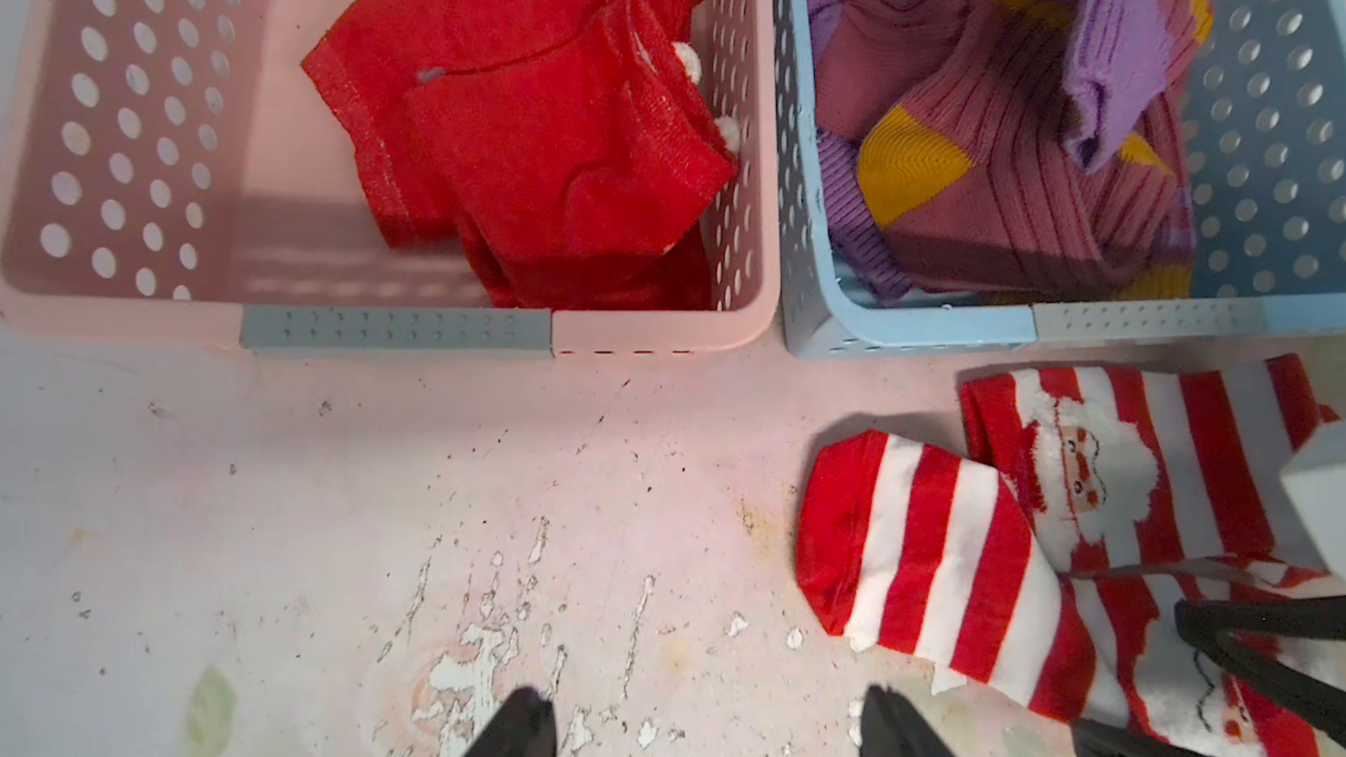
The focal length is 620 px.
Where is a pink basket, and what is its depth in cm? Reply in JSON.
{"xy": [181, 219], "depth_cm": 21.8}
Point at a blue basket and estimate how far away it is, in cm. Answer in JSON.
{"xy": [1307, 239], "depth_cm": 23.5}
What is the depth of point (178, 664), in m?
0.214
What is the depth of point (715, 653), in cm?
23.5
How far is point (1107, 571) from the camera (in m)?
0.255
